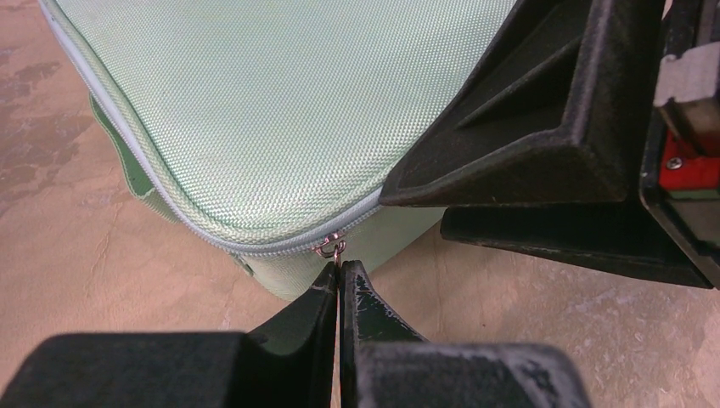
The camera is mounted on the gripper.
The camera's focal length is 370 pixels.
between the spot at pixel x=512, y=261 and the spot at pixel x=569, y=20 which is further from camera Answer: The spot at pixel x=512, y=261.
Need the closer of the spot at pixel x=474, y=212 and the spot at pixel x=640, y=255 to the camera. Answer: The spot at pixel x=640, y=255.
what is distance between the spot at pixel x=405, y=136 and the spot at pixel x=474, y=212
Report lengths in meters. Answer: 0.039 m.
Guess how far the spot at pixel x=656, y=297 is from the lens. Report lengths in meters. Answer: 0.195 m.
